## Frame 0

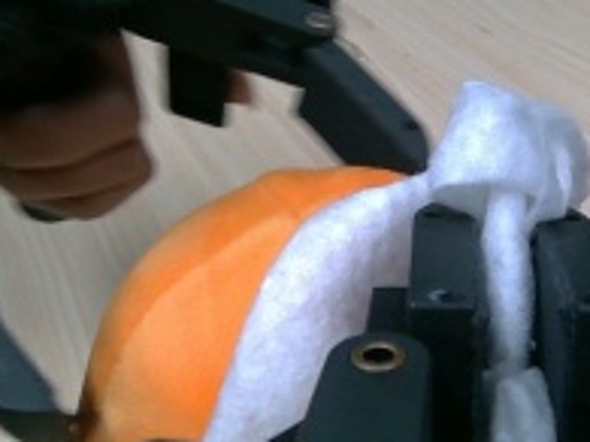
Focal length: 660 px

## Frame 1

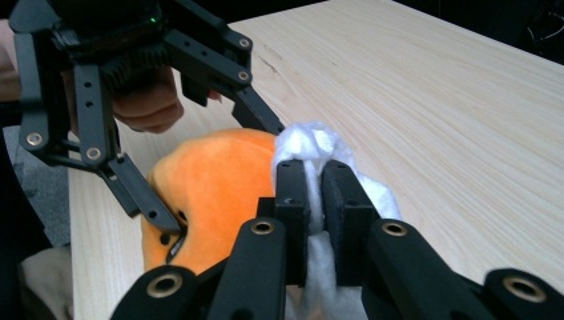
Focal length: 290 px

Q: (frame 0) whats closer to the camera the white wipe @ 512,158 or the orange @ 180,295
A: the white wipe
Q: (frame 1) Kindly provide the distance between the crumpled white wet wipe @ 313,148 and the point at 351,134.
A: approximately 0.211 meters
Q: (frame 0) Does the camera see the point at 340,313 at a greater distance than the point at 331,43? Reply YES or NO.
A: NO
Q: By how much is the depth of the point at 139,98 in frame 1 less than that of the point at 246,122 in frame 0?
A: 0.211 meters
